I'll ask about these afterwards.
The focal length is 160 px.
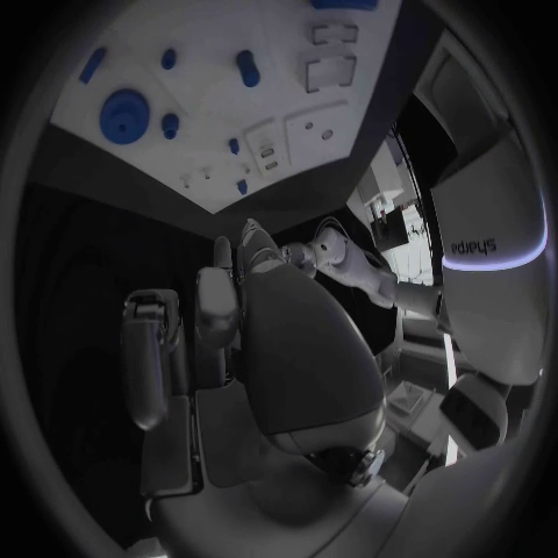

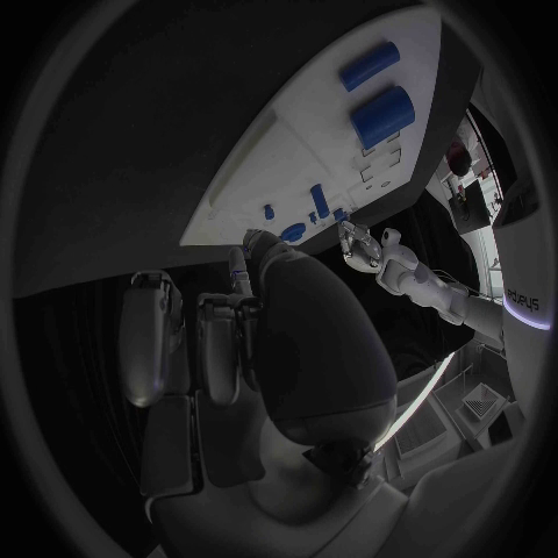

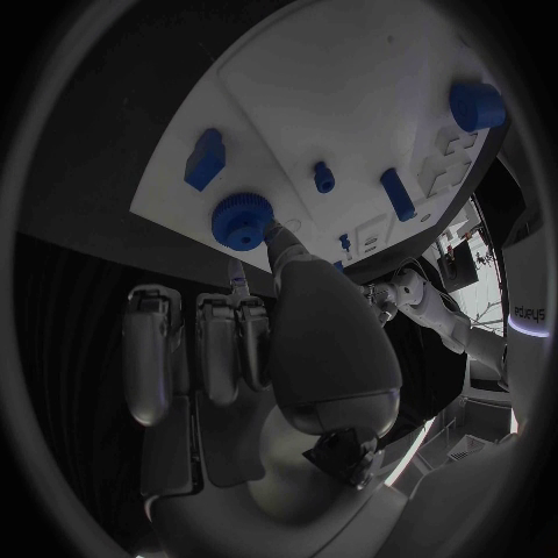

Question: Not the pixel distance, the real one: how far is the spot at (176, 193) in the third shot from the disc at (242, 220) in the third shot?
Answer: 58 mm.

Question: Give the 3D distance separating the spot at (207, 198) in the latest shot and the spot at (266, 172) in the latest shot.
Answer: 51 mm.

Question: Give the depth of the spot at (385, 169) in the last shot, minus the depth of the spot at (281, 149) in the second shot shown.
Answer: -24 mm.

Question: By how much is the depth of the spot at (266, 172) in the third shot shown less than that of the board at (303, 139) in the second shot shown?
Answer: 25 mm.

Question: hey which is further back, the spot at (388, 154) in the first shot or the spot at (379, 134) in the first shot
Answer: The spot at (388, 154) in the first shot.

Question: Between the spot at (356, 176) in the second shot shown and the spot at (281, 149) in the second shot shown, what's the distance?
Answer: 173 mm.

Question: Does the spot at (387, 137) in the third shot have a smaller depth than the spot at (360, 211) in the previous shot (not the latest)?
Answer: Yes.

